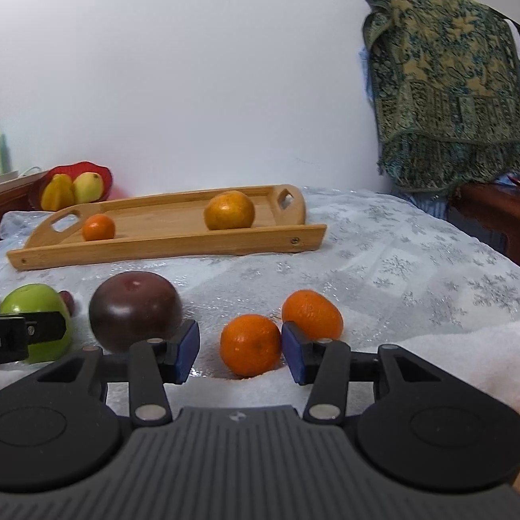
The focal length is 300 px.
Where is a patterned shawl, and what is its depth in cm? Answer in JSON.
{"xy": [443, 60], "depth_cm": 52.7}
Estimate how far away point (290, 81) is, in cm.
66.8
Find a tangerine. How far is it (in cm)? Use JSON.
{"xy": [99, 226], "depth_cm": 31.3}
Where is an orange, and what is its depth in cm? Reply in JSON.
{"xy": [250, 340], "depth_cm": 14.7}
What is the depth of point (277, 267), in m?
0.267
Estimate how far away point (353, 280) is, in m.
0.239
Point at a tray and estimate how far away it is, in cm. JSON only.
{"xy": [154, 226], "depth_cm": 39.1}
